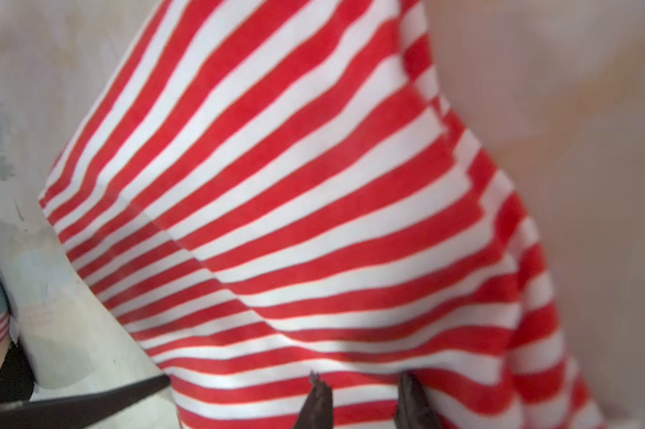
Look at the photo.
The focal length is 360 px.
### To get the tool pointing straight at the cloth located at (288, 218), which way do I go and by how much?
Left by 2.0 cm, then up by 3.7 cm

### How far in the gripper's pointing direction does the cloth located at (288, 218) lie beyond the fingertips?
2.6 cm

